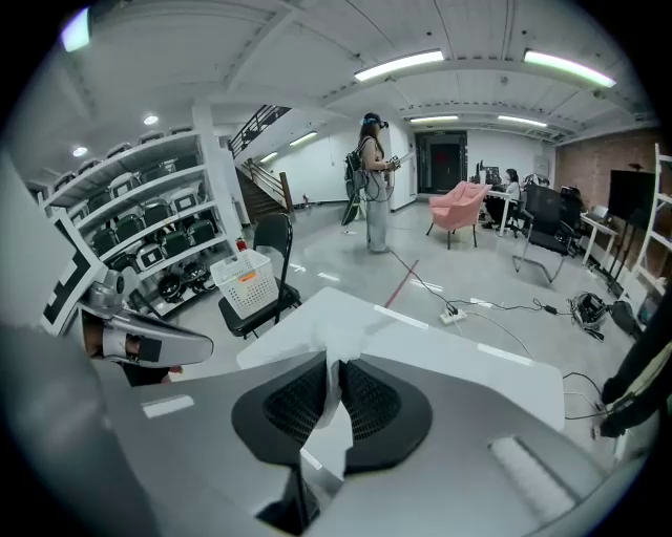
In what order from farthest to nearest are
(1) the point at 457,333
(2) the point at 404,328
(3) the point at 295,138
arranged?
(3) the point at 295,138, (1) the point at 457,333, (2) the point at 404,328

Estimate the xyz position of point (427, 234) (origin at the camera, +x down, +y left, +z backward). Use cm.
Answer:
(-63.0, -145.3, -229.4)

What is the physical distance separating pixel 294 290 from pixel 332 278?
833 millimetres

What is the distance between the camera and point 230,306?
0.754 metres

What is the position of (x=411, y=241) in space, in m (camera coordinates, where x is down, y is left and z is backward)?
(-0.463, -1.071, -2.143)

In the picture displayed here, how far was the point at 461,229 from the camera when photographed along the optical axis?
2.363m

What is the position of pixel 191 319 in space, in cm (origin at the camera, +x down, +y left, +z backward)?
(48.5, 154.3, -130.6)

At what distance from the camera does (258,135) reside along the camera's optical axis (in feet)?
12.308

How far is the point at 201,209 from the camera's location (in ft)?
4.292

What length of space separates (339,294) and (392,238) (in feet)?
6.403

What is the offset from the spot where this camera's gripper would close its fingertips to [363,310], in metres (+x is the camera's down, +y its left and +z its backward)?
(0.088, -0.110, -0.483)

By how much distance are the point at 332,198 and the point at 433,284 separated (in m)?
4.507

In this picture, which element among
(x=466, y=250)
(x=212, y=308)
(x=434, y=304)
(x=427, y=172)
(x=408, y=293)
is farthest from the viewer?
(x=427, y=172)

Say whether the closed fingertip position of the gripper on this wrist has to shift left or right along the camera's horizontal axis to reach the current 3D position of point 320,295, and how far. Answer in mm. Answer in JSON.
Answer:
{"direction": "left", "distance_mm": 64}

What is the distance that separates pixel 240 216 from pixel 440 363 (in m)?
4.683

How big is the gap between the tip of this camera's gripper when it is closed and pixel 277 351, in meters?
0.465

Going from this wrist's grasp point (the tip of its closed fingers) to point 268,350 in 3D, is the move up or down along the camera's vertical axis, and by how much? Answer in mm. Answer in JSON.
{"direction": "down", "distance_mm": 209}

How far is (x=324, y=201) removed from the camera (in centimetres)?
512.0

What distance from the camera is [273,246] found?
795mm

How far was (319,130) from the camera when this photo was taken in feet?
12.804

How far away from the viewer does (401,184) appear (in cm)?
394.5

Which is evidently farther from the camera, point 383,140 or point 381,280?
point 383,140

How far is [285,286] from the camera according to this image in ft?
2.338

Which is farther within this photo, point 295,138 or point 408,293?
point 295,138

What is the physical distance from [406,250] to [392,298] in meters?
0.980

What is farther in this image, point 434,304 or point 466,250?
point 466,250

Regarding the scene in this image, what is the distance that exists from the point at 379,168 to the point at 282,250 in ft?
4.327
